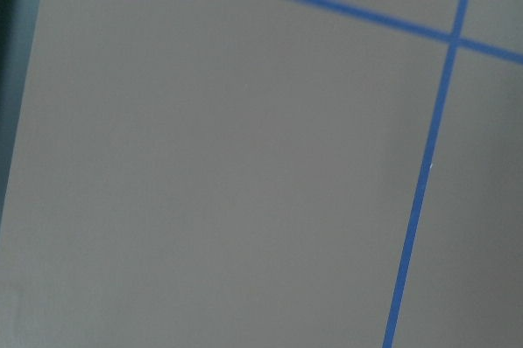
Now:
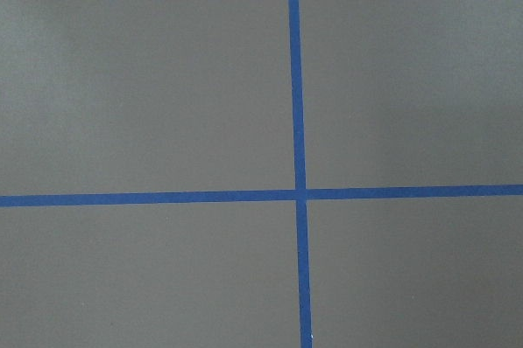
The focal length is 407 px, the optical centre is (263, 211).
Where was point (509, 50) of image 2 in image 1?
out of view
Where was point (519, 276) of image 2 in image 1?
out of view
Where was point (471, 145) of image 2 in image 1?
out of view
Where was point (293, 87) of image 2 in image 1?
out of view
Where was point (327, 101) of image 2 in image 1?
out of view
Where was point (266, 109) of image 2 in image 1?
out of view
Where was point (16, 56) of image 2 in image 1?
out of view
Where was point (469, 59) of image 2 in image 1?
out of view
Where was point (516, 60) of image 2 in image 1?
out of view
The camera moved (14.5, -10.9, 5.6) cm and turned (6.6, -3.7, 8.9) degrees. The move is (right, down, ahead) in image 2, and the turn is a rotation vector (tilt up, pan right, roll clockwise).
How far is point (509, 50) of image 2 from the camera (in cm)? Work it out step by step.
Same point in image 1: out of view, so can't triangulate
Depth by eye ≈ 39.3 cm
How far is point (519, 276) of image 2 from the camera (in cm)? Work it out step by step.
Same point in image 1: out of view, so can't triangulate
Depth by eye ≈ 37.3 cm
